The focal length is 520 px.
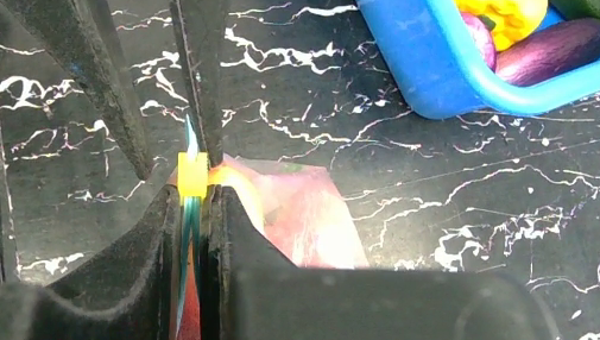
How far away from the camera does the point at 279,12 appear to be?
0.44 metres

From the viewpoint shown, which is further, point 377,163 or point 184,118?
point 377,163

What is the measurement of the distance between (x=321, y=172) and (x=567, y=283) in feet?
0.73

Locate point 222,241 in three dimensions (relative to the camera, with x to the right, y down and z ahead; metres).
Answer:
(-0.015, 0.014, 0.101)

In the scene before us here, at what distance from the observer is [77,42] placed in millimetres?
110

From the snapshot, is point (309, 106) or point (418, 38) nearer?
point (418, 38)

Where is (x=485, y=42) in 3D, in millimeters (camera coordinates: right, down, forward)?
(134, -95, 395)

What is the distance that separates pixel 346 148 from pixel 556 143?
19.5 cm

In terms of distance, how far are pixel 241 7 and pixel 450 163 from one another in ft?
0.72

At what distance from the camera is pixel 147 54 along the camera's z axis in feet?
1.31

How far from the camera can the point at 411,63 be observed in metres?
0.41

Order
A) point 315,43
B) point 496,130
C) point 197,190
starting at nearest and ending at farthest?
1. point 197,190
2. point 315,43
3. point 496,130

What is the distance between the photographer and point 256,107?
41.4cm

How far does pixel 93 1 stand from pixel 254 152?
11.52 inches

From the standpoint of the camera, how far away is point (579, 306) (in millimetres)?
455

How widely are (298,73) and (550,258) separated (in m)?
0.26

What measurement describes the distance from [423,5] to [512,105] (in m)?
0.09

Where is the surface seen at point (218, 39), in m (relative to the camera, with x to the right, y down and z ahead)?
(-0.020, -0.032, 0.122)

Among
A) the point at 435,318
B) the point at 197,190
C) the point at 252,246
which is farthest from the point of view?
the point at 197,190

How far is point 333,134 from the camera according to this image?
16.86 inches

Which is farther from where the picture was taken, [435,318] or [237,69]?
[237,69]

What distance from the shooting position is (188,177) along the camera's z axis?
0.13m

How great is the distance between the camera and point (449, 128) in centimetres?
46.0
